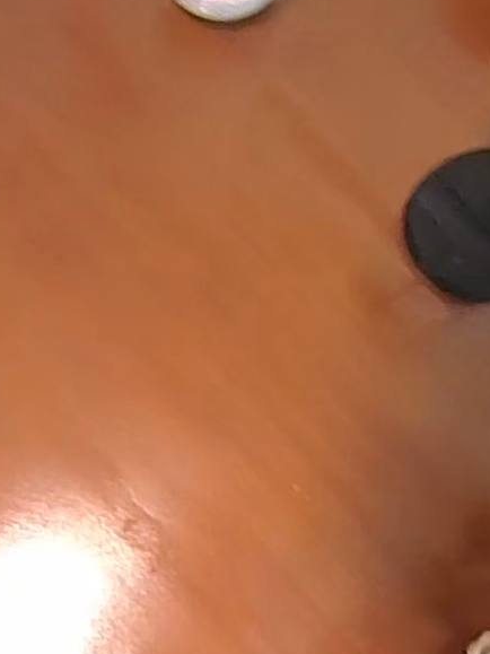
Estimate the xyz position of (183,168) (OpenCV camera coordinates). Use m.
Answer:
(-0.049, -0.121, 0.538)

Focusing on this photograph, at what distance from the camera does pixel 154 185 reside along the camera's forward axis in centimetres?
53.4

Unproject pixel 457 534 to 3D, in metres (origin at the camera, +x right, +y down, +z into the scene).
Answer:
(0.157, 0.156, 0.515)

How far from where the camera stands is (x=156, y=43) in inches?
23.04

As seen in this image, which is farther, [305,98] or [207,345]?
[305,98]

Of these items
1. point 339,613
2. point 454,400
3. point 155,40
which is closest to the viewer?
point 339,613

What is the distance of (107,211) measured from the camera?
0.530 metres

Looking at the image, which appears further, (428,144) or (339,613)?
(428,144)

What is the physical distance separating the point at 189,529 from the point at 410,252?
0.271m

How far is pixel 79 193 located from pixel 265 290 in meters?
0.164

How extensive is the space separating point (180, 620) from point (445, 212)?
368 mm

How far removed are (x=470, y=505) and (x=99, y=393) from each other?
0.952 ft

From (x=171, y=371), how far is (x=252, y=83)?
9.51 inches

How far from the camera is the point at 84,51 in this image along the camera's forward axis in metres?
0.579

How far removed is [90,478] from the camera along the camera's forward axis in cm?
48.8

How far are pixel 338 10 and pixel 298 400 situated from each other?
325mm

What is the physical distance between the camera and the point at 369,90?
566 mm

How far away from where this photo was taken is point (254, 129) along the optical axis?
1.803ft

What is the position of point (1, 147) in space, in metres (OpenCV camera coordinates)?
(-0.196, -0.143, 0.546)

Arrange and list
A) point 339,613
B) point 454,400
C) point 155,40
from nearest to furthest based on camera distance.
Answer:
1. point 339,613
2. point 454,400
3. point 155,40

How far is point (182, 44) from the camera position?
58.3 centimetres

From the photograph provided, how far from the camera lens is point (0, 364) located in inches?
19.73

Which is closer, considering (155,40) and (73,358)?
(73,358)
